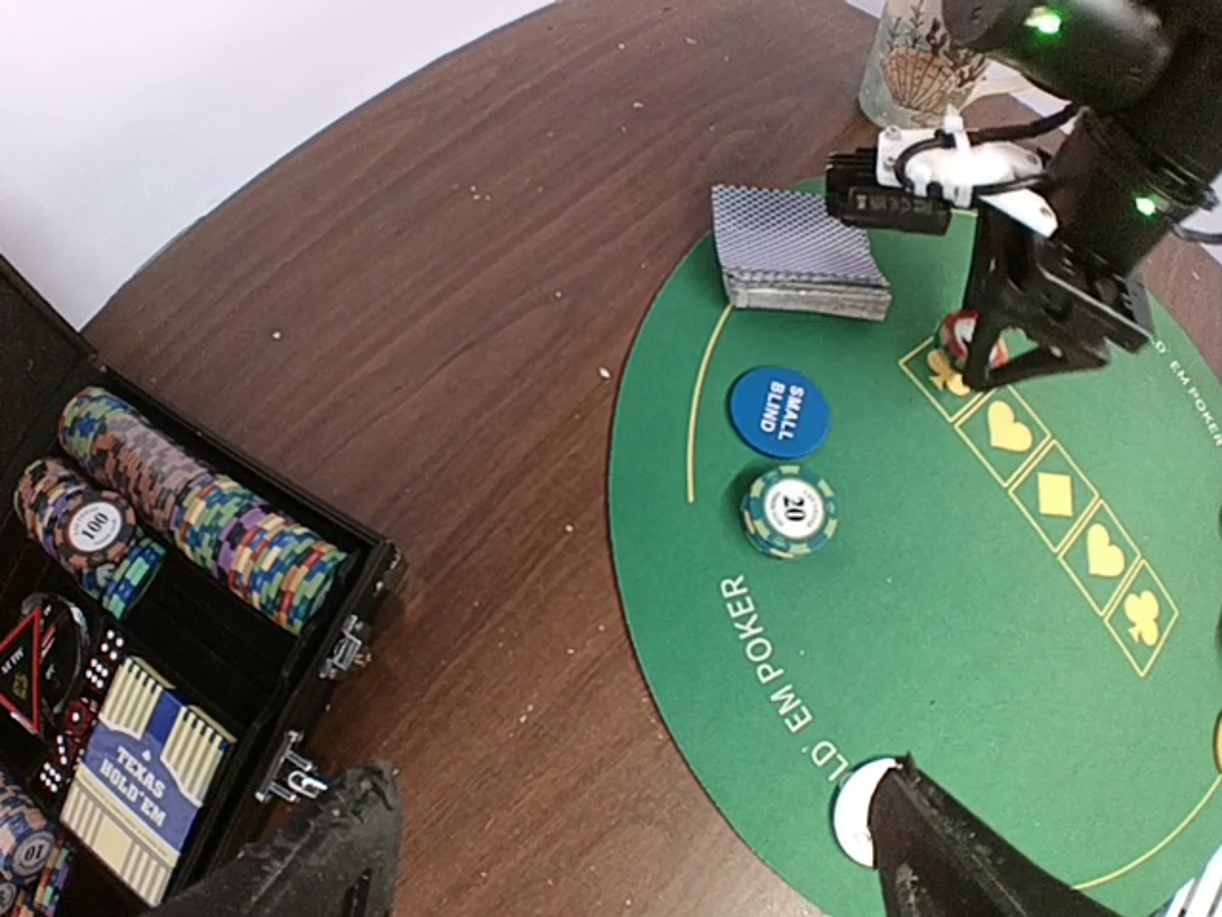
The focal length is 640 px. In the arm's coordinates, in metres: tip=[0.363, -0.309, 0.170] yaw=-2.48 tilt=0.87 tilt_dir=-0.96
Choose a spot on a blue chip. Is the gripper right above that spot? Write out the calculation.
Blue chip: pixel (778, 409)
Where the gripper would land: (612, 777)
Gap right in the picture ≈ 0.076 m
Gap up in the picture ≈ 0.164 m
Picture right, in the arm's axes = (cos(yaw), sin(yaw)) = (cos(-2.48), sin(-2.48)) = (-0.789, -0.614)
Picture up, in the arm's axes = (-sin(yaw), cos(yaw)) = (0.614, -0.789)
Move = gap right × picture right + gap up × picture up = 0.076 × (-0.789, -0.614) + 0.164 × (0.614, -0.789) = (0.041, -0.176) m
New position = tip + move = (0.363, -0.309) + (0.041, -0.176) = (0.404, -0.485) m
Length of the move = √(0.041² + (-0.176)²) = 0.181 m
Lined up (within 0.02 m)? 0.181 ≥ 0.02, so no
